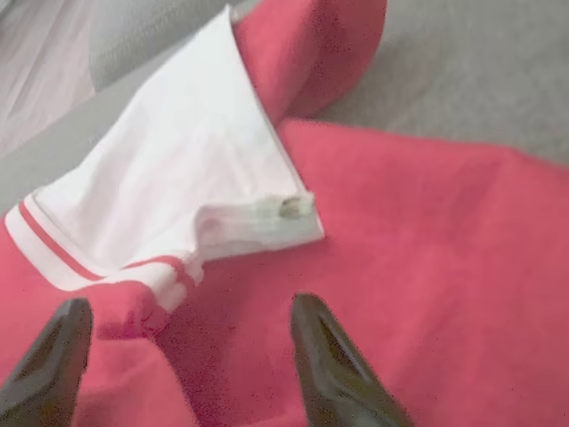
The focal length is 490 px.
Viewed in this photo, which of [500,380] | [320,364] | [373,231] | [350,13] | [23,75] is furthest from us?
[23,75]

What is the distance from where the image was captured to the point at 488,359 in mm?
115

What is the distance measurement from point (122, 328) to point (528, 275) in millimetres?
93

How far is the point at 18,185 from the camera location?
0.320 metres

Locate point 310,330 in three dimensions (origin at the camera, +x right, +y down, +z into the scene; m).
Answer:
(0.005, 0.022, 0.094)

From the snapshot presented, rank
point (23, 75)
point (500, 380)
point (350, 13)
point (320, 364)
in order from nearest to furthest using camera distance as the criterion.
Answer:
point (320, 364)
point (500, 380)
point (350, 13)
point (23, 75)

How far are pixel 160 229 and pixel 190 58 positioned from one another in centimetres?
6.5

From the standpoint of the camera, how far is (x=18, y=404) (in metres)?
0.070

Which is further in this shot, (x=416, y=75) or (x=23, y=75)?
(x=23, y=75)

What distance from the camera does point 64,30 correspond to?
1960 mm

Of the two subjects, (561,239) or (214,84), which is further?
(214,84)

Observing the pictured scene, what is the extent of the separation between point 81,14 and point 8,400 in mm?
2200

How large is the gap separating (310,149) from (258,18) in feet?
0.175

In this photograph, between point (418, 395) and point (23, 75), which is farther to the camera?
point (23, 75)

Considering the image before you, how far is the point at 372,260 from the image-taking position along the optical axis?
0.140 m

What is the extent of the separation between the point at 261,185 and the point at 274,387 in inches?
2.45

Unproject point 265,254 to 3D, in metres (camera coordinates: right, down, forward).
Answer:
(-0.006, 0.013, 0.153)

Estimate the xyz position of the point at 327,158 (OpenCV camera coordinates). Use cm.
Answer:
(1.2, -1.6, 15.4)

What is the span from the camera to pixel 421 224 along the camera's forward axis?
0.447 ft

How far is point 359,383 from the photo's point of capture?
0.267 feet

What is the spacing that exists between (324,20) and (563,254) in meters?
0.101

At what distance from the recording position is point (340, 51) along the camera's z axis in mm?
180

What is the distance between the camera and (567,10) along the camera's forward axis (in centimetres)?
17.0
